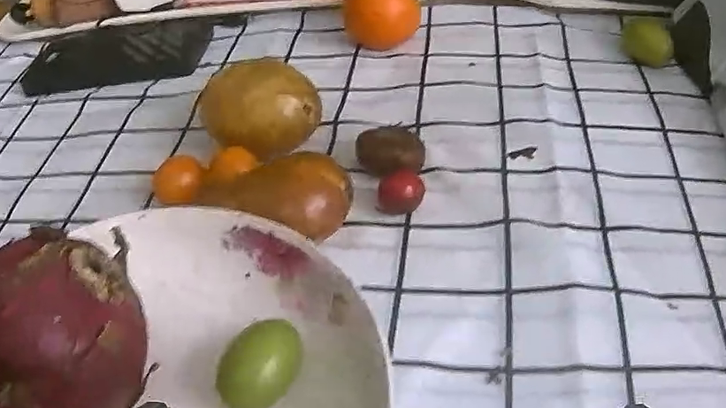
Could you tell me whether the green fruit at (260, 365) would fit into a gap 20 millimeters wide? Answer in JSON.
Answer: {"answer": false}
